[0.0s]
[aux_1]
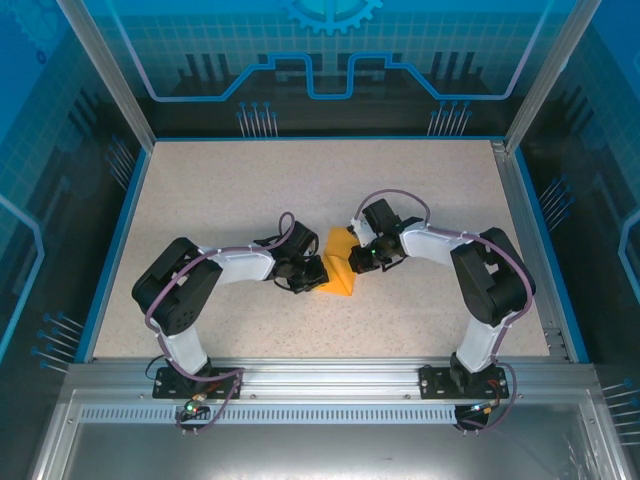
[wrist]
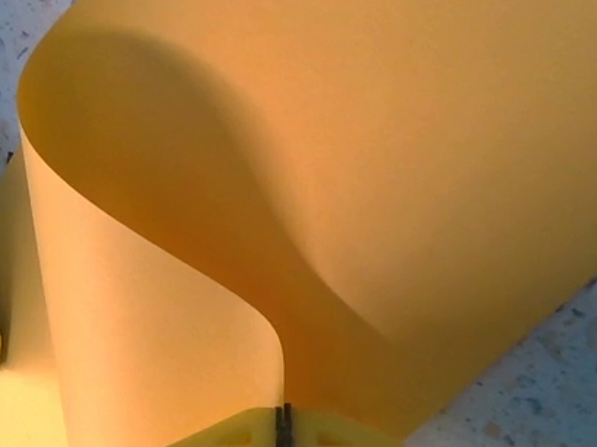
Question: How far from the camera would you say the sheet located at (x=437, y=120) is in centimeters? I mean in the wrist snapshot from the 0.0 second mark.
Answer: 8.9

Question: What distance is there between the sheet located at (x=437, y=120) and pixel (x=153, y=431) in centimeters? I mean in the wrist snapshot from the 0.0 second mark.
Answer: 7.5

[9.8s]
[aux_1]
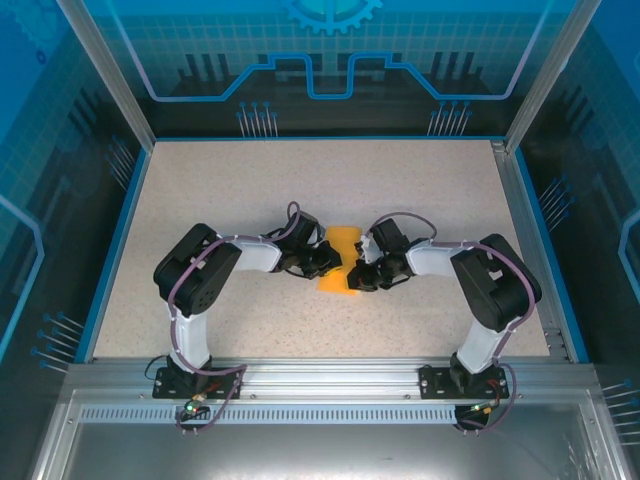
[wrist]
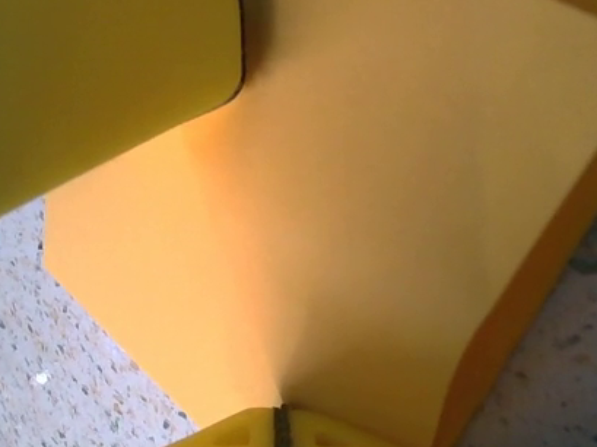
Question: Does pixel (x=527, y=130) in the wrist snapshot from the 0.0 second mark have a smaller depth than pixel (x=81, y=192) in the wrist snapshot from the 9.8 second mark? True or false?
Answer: true

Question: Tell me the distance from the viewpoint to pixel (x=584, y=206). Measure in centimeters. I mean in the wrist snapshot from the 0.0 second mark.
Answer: 8.4

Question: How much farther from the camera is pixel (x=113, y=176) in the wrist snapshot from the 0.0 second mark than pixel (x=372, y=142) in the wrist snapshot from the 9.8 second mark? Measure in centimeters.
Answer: 4.3

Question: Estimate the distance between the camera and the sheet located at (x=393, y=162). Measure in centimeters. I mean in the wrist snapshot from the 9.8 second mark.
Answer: 6.6

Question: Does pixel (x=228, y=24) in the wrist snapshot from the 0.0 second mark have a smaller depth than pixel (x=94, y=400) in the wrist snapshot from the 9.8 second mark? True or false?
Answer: true

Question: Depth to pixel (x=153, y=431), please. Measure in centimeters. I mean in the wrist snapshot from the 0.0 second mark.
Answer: 10.5

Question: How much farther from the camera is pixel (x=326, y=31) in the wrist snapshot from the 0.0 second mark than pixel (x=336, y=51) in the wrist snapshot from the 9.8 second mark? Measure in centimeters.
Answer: 2.7

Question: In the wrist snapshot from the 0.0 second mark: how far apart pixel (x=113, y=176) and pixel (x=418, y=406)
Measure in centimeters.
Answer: 7.0

